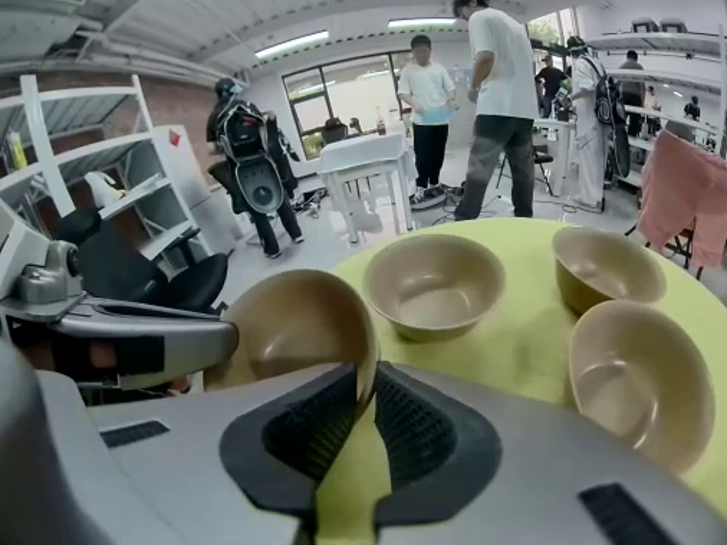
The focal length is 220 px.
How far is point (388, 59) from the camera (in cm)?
399.3
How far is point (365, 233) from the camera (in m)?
2.008
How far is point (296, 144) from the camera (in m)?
4.598
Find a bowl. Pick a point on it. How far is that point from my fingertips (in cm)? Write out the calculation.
Where the fingertips would meet: at (353, 360), depth ≈ 10.7 cm
Bowl: at (433, 285), depth ≈ 21.1 cm
Ahead = object depth - fingertip depth = 21.1 - 10.7 = 10.4 cm
Right of the fingertips ≈ 7.3 cm
Down from the fingertips ≈ -2.5 cm
Total distance = √(ahead² + right² + down²) = √(10.4² + 7.3² + (-2.5)²) = 12.9 cm
